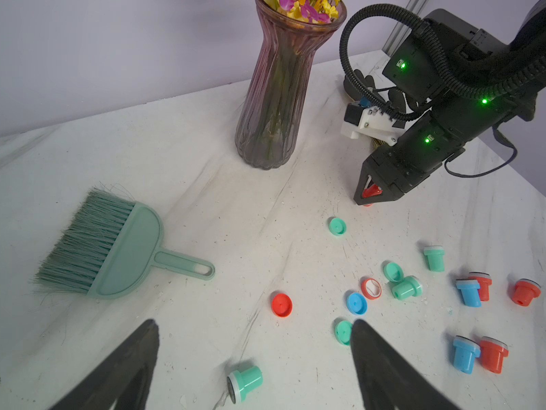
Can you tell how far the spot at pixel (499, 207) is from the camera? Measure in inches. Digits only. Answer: 19.0
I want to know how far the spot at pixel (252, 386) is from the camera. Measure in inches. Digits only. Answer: 9.5
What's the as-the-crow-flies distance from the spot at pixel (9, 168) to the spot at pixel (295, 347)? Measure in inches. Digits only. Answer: 17.8
